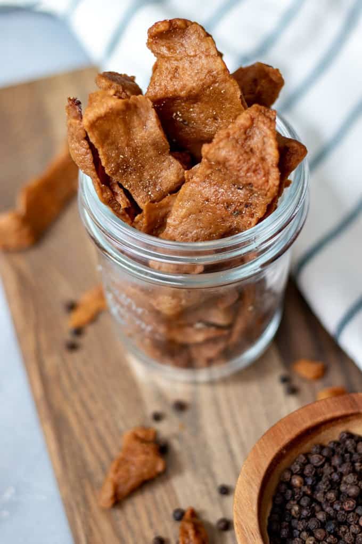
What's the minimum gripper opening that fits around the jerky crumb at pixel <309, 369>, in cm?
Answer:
0.9 centimetres.
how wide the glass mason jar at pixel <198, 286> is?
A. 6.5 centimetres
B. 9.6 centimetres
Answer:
B
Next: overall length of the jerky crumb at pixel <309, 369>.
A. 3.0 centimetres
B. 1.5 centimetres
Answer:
B
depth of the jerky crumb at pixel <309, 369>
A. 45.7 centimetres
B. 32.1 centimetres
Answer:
A
